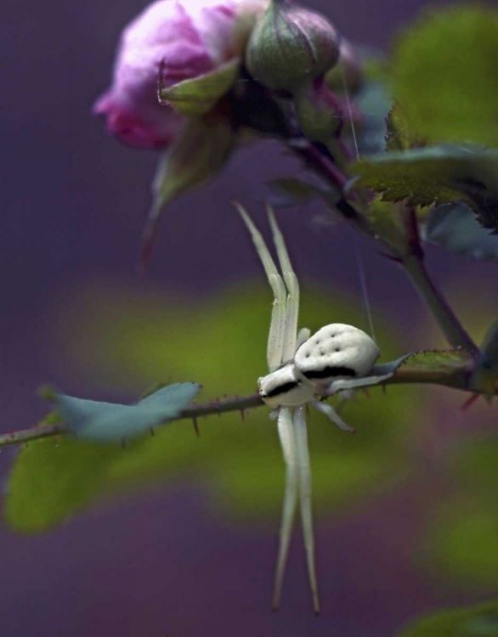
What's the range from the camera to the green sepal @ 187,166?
about 11 cm
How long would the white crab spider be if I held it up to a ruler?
about 3 cm
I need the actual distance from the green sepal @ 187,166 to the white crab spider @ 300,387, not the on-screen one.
about 2 cm
